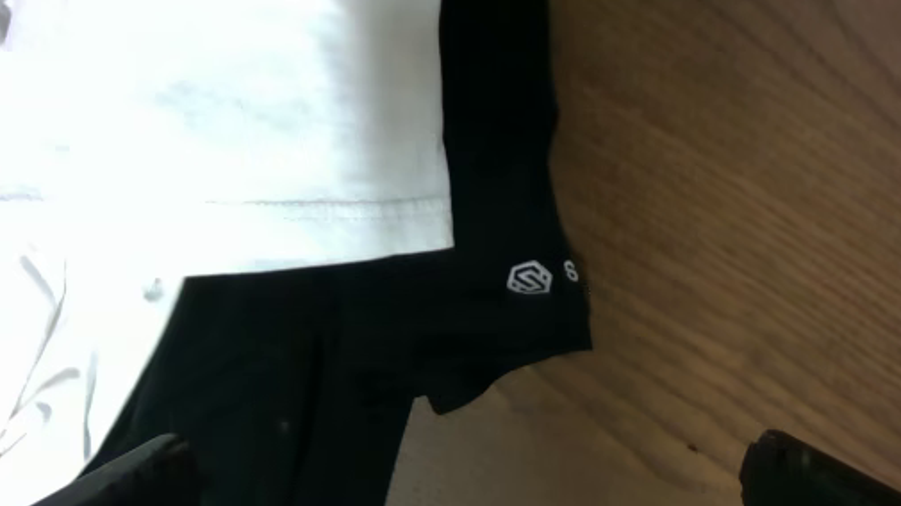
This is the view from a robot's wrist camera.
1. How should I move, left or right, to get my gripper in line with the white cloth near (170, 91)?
left
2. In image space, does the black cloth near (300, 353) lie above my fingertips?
yes
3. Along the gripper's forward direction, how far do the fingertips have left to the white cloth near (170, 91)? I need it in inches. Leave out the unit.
5.4
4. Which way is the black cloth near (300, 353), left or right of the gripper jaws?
left
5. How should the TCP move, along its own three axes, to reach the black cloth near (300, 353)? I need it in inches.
2.6 left, then 2.4 down, then 4.5 forward
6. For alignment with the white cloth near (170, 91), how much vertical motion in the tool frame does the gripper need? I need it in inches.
1.4 up
